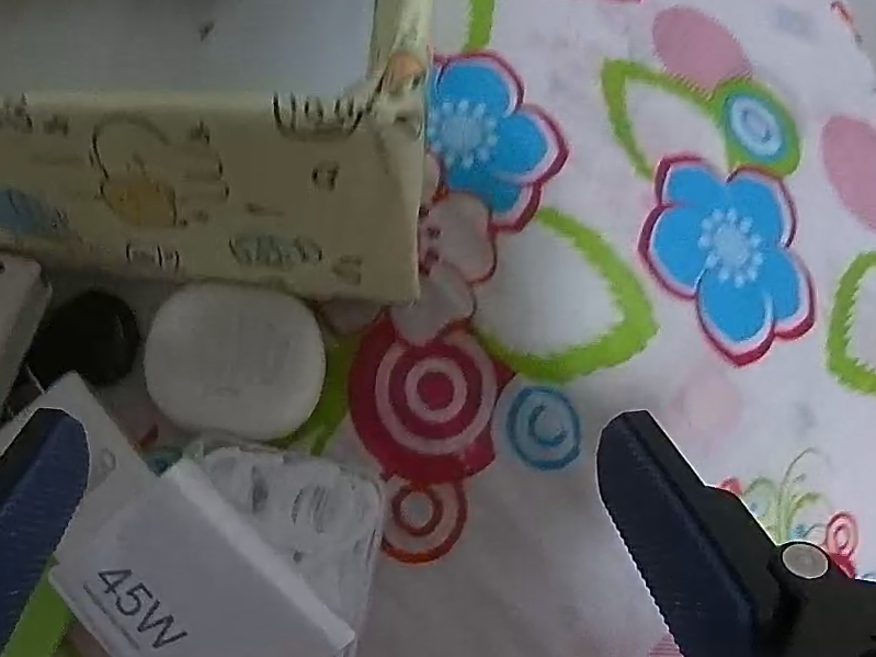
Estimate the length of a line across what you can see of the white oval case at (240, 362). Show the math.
True size ≈ 5.4 cm
Opposite edges: (143, 349), (325, 374)
Size in pixels = √((325 − 143)² + (374 − 349)²) = 184 px
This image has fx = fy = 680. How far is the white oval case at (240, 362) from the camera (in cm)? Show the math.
Distance = focal length × true size ÷ size in pixels = 680 × 5.4 ÷ 184 = 20.0 cm
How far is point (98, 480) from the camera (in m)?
0.166
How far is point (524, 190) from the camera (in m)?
0.234
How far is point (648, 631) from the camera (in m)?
0.167
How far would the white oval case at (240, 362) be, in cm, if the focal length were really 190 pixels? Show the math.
Distance = focal length × true size ÷ size in pixels = 190 × 5.4 ÷ 184 = 5.6 cm
